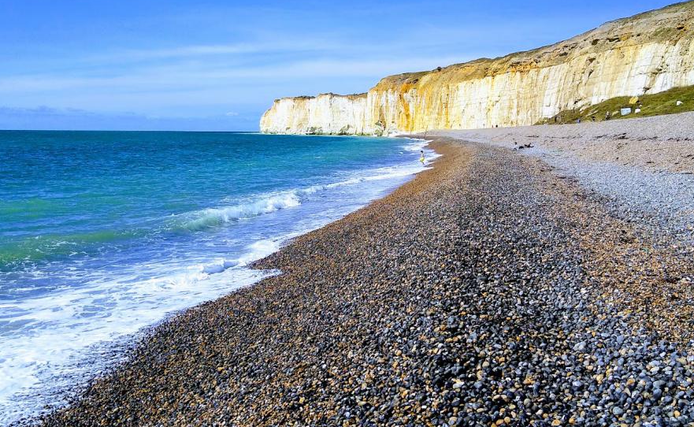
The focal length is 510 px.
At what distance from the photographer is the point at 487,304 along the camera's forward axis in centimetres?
809

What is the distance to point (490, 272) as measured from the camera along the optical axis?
31.9 ft

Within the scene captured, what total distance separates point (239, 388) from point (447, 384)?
9.99 feet

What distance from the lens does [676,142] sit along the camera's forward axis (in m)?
30.1

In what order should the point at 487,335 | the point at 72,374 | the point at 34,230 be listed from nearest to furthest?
the point at 487,335, the point at 72,374, the point at 34,230

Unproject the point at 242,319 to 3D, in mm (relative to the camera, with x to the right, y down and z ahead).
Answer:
(-2063, 2097, 10111)

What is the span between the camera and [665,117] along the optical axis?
141 ft

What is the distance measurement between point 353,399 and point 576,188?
1699cm

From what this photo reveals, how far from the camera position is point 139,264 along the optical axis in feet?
50.3

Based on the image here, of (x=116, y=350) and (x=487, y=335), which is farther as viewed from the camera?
(x=116, y=350)

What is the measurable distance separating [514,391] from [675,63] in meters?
71.2

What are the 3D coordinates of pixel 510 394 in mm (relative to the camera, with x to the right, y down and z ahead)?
(1826, 2008, 5603)

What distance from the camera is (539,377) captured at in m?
5.89

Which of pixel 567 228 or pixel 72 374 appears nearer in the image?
pixel 72 374

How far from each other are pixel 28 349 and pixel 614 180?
70.9ft

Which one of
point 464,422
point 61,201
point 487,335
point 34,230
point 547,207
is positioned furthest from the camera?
point 61,201

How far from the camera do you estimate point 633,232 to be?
1235 centimetres

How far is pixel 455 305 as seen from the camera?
8131 mm

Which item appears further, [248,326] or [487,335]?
[248,326]

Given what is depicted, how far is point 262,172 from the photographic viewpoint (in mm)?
47426

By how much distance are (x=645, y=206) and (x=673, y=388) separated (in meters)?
11.8

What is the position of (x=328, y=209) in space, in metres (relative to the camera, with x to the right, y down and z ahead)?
(-0.84, -0.17, 24.03)

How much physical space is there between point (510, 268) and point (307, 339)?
168 inches
